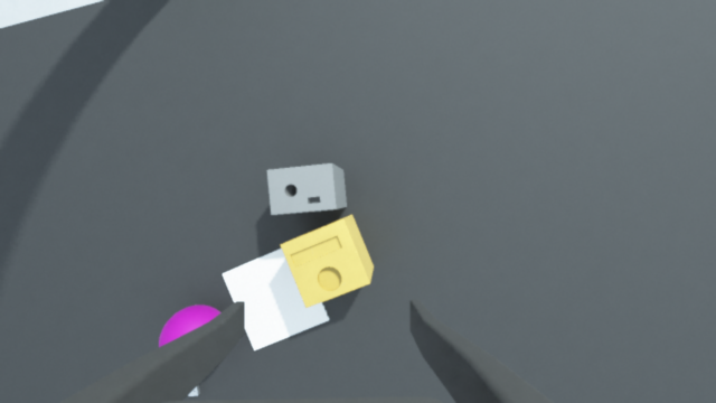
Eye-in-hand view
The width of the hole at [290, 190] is 0.5 inches.
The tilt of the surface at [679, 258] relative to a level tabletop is 0 degrees.
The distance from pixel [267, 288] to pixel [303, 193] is 5.6 inches.
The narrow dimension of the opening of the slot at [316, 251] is 0.5 inches.
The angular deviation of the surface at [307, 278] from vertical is 90 degrees.
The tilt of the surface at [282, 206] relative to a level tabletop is 0 degrees.
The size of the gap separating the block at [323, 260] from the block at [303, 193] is 0.4 inches.
